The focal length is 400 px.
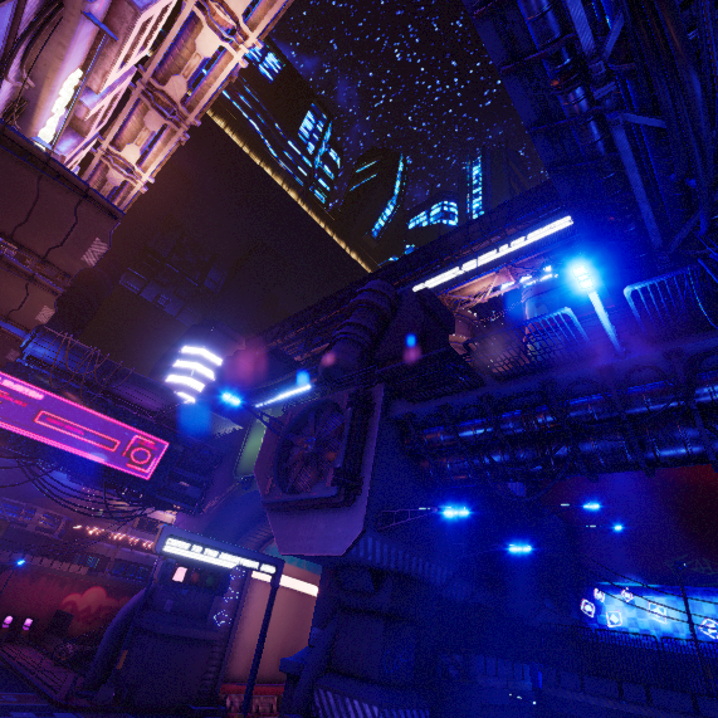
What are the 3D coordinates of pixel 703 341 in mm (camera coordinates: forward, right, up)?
(9394, 8154, 413)

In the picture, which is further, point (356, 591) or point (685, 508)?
point (685, 508)

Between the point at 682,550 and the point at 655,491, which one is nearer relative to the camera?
the point at 682,550

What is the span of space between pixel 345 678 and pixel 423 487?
6.79 metres

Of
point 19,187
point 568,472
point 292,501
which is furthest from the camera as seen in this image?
point 292,501

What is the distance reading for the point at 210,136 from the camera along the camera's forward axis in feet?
253

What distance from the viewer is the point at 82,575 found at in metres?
41.4

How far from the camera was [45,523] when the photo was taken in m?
40.1

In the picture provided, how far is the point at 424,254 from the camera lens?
51.2 meters

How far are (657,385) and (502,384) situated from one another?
3.94 m

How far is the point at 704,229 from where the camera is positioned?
7.63 meters

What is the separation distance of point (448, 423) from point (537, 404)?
2.92 meters

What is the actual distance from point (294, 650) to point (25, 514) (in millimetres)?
28920

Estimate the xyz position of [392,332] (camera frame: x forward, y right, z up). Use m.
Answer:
(25.56, 2.18, 1.67)

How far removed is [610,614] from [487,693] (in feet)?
40.5

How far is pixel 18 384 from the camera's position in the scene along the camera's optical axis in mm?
23092

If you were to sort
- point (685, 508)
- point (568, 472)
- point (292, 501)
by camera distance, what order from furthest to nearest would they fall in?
point (685, 508), point (292, 501), point (568, 472)

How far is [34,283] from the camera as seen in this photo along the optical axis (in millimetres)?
12554

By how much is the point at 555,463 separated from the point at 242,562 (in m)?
11.7

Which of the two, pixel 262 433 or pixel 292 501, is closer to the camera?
pixel 292 501

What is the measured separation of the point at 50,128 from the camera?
13865 millimetres

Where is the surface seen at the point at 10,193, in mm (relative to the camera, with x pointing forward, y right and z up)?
(9882, -8452, 4029)

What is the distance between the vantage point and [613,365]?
10.6 metres
